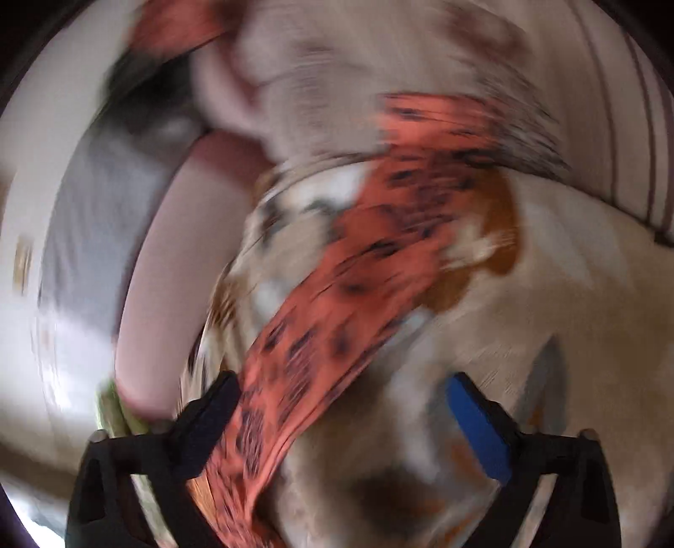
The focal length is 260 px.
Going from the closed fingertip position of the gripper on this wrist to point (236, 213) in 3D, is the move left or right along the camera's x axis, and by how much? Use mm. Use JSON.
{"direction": "left", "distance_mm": 206}

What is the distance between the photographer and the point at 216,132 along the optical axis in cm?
41.8

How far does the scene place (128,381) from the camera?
1.564 ft

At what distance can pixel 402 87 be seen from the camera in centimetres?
16.5

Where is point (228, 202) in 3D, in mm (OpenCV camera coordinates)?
(-218, -182, 446)

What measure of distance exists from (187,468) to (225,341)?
319 mm

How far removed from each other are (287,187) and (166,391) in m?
0.553

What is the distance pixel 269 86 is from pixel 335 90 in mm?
227

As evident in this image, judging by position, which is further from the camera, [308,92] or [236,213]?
[236,213]

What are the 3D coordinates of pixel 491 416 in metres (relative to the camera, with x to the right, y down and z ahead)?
(0.055, 0.044, 0.076)

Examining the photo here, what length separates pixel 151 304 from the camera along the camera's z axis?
1.480 ft

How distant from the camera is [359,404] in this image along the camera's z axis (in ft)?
0.484

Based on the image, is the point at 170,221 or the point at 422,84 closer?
the point at 422,84

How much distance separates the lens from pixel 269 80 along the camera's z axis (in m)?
0.344

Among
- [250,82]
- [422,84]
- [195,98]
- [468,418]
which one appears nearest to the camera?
[468,418]

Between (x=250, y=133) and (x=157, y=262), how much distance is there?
32.8 centimetres

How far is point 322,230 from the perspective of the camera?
261 mm

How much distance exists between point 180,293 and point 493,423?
55.0 cm

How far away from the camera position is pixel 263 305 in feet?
0.979

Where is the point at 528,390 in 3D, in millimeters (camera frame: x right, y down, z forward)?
(96, 48, 101)

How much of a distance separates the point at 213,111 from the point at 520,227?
0.661m

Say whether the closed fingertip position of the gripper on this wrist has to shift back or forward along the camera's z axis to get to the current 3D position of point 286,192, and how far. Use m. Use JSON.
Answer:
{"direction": "forward", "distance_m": 0.221}

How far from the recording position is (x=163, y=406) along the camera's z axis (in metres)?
0.514

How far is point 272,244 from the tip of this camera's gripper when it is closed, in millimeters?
247

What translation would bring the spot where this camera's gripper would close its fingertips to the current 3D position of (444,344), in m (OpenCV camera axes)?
(0.060, -0.008, 0.014)

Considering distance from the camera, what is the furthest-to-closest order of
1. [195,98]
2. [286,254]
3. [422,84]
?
[195,98], [286,254], [422,84]

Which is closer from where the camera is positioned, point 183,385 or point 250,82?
point 250,82
